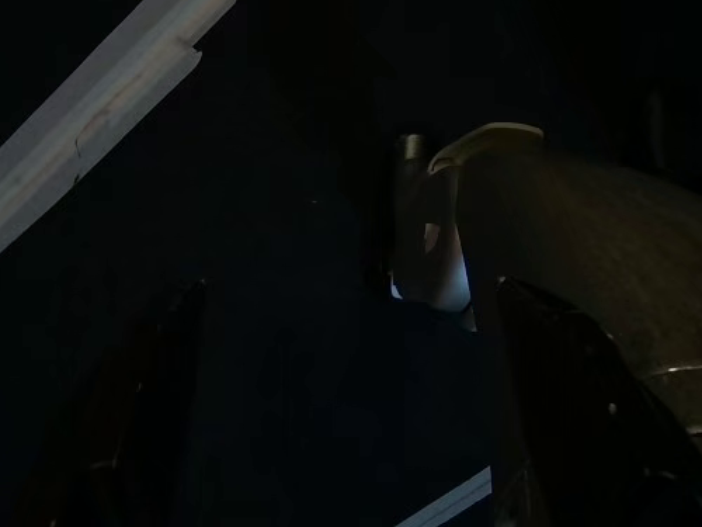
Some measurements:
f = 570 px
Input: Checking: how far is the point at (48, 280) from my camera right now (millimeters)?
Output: About 556 millimeters
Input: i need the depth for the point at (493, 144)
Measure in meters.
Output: About 0.263 meters
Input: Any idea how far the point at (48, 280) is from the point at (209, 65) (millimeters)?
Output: About 267 millimeters
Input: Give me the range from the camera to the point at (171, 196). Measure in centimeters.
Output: About 55.7 centimeters
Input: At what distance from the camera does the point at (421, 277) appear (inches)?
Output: About 12.5 inches
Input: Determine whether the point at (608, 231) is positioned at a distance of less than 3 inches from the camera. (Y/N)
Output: N
